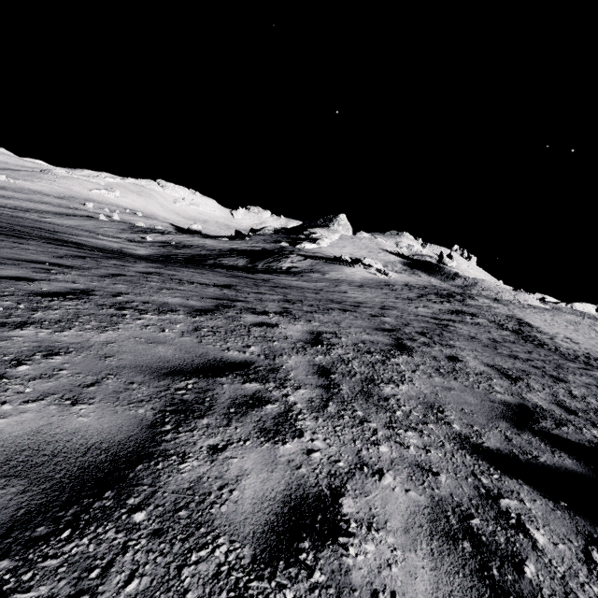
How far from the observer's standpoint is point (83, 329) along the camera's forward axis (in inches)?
137

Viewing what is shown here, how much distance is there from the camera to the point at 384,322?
9.43 m

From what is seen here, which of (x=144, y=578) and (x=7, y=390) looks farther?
(x=7, y=390)

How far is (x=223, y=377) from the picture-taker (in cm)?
313

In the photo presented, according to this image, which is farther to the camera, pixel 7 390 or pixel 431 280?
pixel 431 280

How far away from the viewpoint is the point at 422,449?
2646 millimetres

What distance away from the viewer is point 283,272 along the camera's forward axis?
28.2 metres

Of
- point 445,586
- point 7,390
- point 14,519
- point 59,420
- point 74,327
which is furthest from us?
point 74,327

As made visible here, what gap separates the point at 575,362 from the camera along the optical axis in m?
11.3

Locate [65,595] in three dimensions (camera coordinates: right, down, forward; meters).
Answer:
(-0.86, 1.10, 1.11)

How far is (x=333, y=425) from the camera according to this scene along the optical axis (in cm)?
270

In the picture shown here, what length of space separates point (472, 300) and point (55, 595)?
32662 mm

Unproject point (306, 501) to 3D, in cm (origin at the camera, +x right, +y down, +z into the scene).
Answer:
(5, 122, 180)

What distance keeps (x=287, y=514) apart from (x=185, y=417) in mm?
1075

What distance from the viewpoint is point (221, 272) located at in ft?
50.7

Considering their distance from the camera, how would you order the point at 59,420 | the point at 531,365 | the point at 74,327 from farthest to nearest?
the point at 531,365 → the point at 74,327 → the point at 59,420

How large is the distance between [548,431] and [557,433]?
11cm

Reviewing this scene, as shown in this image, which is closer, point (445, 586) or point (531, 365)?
point (445, 586)

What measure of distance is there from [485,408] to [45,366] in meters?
4.92

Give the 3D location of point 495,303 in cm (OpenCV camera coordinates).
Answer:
(2025, 43, 3078)

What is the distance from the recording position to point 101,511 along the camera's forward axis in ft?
4.73

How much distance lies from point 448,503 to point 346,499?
2.53ft

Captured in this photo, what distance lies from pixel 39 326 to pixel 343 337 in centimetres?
469
